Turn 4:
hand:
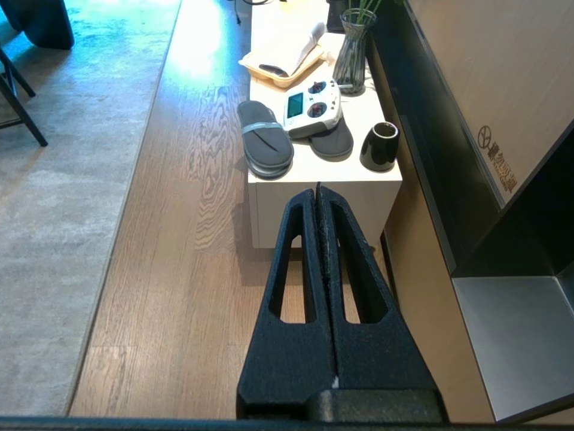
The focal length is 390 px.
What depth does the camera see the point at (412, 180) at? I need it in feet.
The camera is 3.4 ft from the point at (412, 180).
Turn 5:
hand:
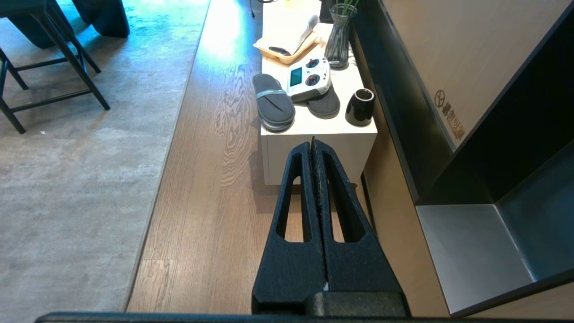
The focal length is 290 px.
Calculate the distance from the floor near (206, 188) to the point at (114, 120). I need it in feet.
About 2.3 ft apart.
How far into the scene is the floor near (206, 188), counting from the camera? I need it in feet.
Close to 4.2 ft.
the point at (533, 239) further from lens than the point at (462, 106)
Yep
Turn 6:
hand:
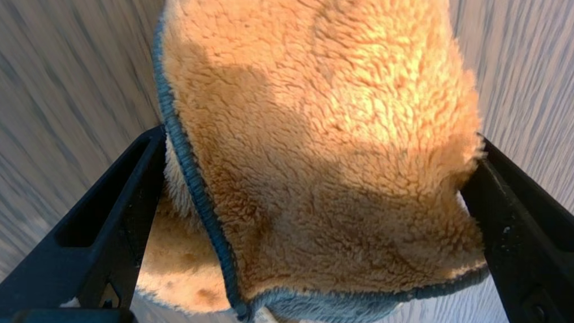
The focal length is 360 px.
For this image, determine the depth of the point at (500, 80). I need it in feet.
About 0.4 ft from the camera.
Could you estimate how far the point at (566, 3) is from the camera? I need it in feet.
I'd estimate 0.4 ft.
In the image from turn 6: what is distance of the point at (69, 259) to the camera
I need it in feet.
Maybe 0.2 ft.
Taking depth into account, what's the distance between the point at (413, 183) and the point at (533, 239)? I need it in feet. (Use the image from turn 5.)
roughly 1.0 ft
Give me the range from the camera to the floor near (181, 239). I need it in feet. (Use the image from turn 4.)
That's 4.3 ft.
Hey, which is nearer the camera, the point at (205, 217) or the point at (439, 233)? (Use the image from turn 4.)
The point at (439, 233), by the look of it.
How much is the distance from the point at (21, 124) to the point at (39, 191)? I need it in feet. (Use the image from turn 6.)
The distance is about 0.1 ft.
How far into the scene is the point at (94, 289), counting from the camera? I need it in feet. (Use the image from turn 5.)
It's 3.3 ft away.
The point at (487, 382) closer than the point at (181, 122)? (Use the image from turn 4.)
Yep
